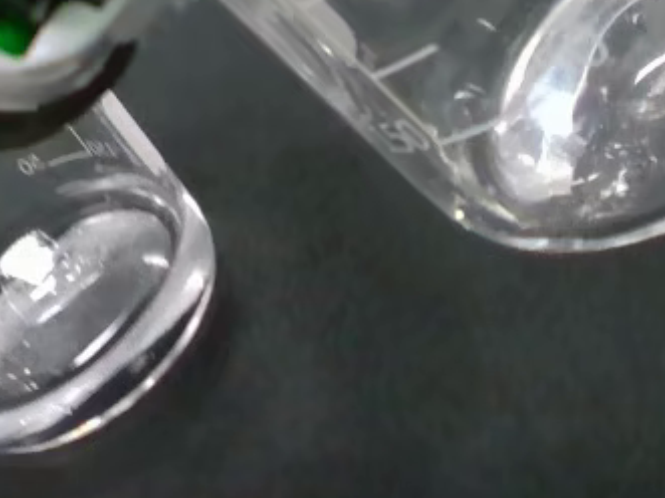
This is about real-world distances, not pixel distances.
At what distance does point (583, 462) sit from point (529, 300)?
3.2 cm

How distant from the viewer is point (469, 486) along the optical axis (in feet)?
0.588

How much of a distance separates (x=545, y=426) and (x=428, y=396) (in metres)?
0.020

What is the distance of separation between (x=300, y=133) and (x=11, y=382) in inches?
3.07

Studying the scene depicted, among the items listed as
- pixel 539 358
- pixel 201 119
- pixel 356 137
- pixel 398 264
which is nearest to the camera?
pixel 539 358

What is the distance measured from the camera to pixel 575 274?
7.79 inches

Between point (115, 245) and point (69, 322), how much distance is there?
19 millimetres

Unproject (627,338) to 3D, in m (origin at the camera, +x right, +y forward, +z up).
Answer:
(0.043, 0.185, -0.013)

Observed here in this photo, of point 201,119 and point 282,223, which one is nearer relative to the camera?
point 282,223

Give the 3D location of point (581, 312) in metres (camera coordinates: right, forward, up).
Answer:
(0.038, 0.192, -0.010)

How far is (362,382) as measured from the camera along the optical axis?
201mm

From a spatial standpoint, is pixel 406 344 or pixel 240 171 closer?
pixel 406 344

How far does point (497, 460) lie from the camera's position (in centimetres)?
18.0

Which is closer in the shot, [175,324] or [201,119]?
[175,324]

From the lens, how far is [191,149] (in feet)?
0.880

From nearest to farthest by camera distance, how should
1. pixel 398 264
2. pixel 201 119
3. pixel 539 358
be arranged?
pixel 539 358 < pixel 398 264 < pixel 201 119

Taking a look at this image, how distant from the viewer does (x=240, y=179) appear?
0.253 m

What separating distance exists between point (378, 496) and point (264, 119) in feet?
0.345

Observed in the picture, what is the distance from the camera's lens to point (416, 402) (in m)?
0.194

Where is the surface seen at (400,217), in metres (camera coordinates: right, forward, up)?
(0.012, 0.224, 0.006)

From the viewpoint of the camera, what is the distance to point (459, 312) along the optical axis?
203mm

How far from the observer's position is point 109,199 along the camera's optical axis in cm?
24.7

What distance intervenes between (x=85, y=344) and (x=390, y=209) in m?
0.062
